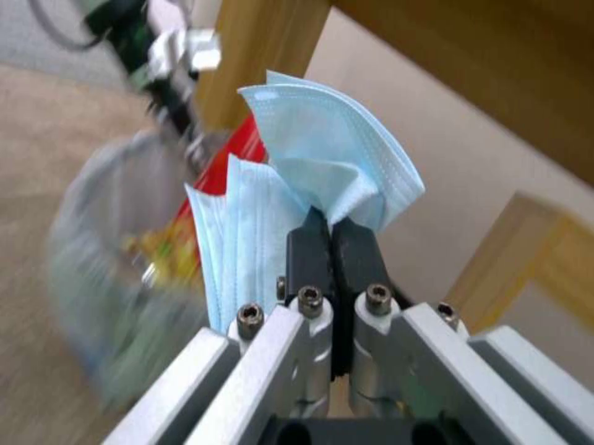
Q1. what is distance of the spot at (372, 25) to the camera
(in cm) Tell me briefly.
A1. From the viewpoint of this photo, the spot at (372, 25) is 91.2 cm away.

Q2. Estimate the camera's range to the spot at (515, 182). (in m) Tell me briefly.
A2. The depth of the spot at (515, 182) is 1.005 m.

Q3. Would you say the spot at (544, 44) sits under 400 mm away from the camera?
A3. No.

